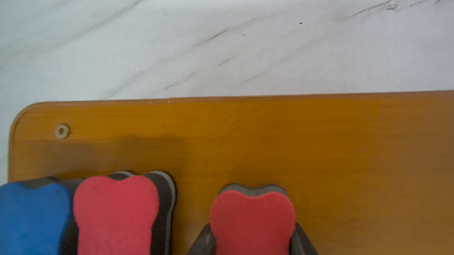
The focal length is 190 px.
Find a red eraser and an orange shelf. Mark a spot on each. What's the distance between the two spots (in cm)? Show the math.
Red eraser: pixel (251, 252), depth ≈ 8.0 cm
Orange shelf: pixel (385, 175), depth ≈ 10.5 cm
Difference across the image ≈ 7.7 cm
Depth difference = 10.5 − 8.0 = 2.5 cm
Straight-line distance = √(difference across the image² + depth difference²) = √(7.7² + 2.5²) = 8.1 cm
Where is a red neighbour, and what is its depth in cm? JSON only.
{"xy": [116, 234], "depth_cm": 8.6}
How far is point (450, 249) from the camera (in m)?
0.10
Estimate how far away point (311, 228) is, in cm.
10.4
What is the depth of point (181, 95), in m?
0.26
